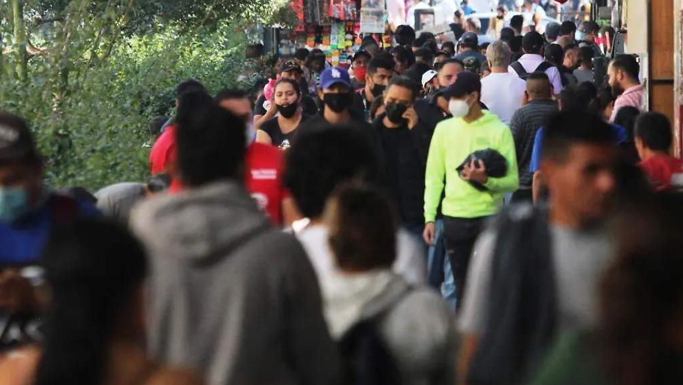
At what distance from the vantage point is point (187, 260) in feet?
25.3

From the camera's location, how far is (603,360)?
4984 millimetres

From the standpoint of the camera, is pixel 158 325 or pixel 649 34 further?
pixel 649 34

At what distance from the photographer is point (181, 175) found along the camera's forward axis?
8002mm

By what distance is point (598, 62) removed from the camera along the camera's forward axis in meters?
31.8

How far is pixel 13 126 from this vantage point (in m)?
8.42

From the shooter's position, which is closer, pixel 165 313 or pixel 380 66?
pixel 165 313

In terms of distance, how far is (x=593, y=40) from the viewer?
44756 millimetres

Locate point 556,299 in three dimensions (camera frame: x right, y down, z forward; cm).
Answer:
(60, 30, 791)

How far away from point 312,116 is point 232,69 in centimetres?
1747

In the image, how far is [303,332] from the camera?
24.9 ft

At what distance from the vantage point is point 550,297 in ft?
25.8

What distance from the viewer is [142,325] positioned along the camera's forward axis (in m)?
5.65

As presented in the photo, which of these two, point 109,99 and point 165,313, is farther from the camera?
point 109,99

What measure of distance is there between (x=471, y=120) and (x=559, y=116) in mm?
9370

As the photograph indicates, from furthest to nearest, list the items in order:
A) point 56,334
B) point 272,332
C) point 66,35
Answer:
point 66,35
point 272,332
point 56,334

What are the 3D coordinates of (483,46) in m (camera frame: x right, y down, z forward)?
(2.19, -2.25, 44.01)

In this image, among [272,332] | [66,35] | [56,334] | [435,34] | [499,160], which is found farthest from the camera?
[435,34]

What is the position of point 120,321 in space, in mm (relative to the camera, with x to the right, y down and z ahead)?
(-429, 250, 5526)

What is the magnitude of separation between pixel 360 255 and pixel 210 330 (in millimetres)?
501

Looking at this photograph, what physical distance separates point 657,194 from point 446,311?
242 centimetres

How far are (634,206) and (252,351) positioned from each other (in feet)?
7.58

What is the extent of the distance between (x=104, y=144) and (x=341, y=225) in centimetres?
1109
